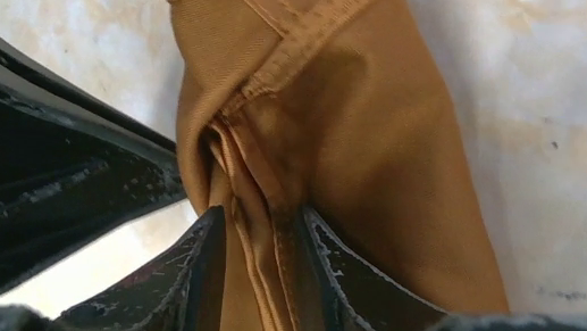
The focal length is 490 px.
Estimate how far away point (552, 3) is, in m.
0.116
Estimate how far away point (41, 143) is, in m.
0.132
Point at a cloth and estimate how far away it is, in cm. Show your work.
Location: (317, 123)
Edge pixels: (190, 199), (466, 162)
Span in pixels = √((466 - 190)² + (199 - 162)²) = 278 px
Actual span ≈ 8.0 cm
Depth = focal length · actual span / span in pixels = 490 · 8.0 / 278 = 14.1 cm
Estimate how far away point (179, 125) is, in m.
0.144
